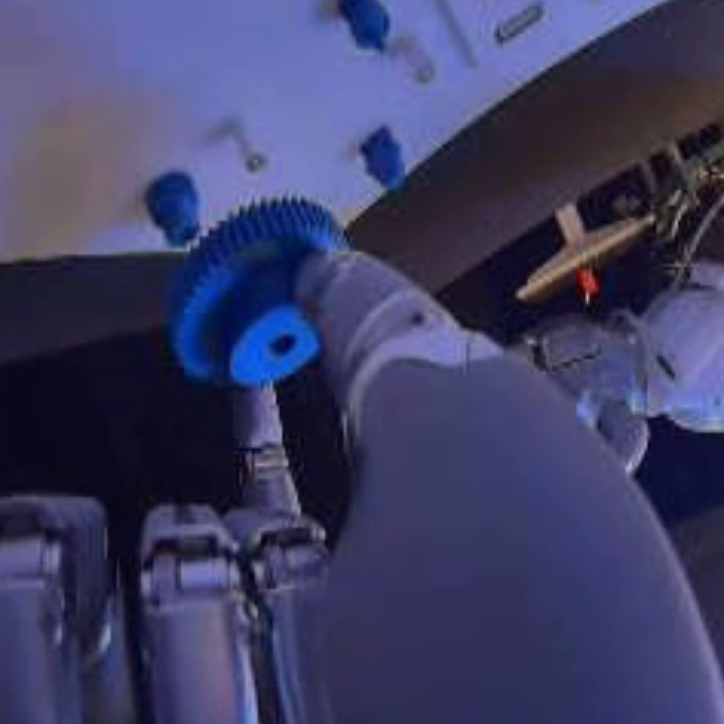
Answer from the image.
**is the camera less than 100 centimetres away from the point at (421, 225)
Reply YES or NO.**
YES

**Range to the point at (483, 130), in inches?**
11.1

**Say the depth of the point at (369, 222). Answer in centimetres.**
34.2

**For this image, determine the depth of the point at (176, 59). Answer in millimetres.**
122

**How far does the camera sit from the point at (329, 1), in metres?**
0.133

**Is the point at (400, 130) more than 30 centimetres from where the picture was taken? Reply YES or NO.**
NO

